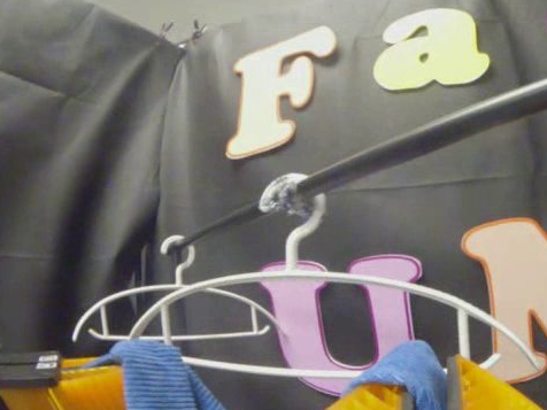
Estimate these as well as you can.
the depth at the spot at <541, 277> (millimeters)? Answer in JSON. -> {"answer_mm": 429}
Report the depth value at the spot at <519, 402>. Answer in millimeters. Answer in JSON. -> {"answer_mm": 86}
Need depth of the spot at <467, 278> from the camera. Answer in millimeters. Answer in JSON. -> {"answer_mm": 497}
How far does the spot at <303, 171> lie from the point of view of this shot (millimeters)? Answer in JSON. -> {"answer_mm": 699}
